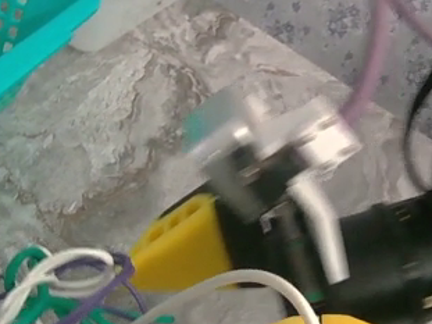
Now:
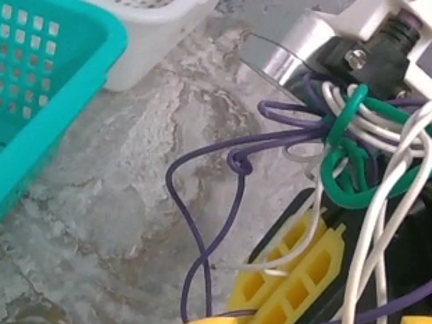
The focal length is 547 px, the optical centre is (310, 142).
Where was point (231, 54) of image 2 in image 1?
[204, 35]
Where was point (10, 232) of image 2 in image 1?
out of view
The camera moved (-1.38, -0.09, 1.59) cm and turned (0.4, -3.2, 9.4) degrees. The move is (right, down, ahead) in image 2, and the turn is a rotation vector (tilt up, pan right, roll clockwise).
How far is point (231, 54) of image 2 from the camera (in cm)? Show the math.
Match in image 1: (204, 35)
Lens distortion: small
Without the rotation = (204, 35) rotated by (-0.4, 3.2, -9.4) degrees = (220, 56)
Parallax in x = 220 - 231 = -11 px
Pixels from centre = 220 - 310 = -90 px
Depth = (focal length * move right - pixels from centre * move ahead) / parallax = (547 * (-1.38) - (-90) * 1.59) / (-11) = (-754.86 - (-143.1)) / (-11) = -611.76 / (-11) = 55.6 cm
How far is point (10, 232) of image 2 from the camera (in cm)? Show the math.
Match in image 1: out of view, so can't triangulate
Depth by eye: about 33.6 cm
